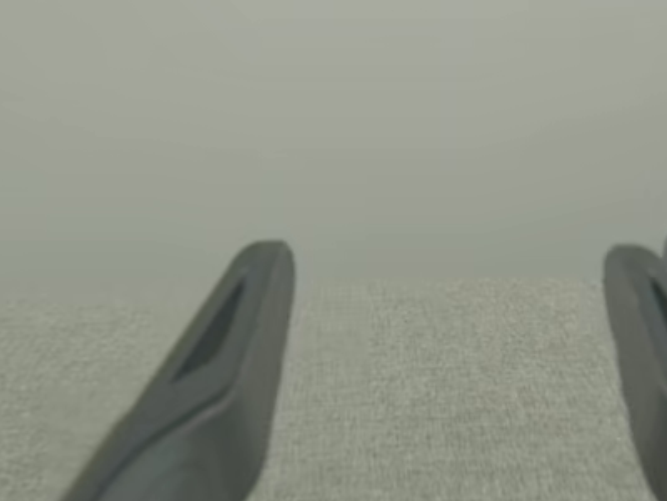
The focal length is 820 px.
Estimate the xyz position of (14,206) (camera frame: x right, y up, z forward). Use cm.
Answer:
(-21.5, 3.1, 59.9)

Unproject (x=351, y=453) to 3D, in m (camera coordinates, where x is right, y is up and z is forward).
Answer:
(0.005, -0.052, 0.212)

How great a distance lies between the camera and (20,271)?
24.50 inches

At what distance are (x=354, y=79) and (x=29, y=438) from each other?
356 mm

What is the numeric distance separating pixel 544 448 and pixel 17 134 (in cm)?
46.6

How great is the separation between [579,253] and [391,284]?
1.066 feet

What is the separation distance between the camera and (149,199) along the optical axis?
1.934 feet

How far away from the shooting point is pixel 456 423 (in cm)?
21.8

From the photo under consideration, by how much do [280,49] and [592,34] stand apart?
0.663ft

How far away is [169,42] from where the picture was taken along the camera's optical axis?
0.53m

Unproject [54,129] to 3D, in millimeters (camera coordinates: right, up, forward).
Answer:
(-180, 80, 569)

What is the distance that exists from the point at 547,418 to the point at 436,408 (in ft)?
0.10

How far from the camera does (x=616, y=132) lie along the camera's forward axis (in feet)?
1.77

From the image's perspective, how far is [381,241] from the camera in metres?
0.59

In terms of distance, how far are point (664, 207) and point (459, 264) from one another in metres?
0.16

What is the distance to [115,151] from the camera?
573mm

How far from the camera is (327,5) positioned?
20.20 inches

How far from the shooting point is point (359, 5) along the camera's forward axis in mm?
512
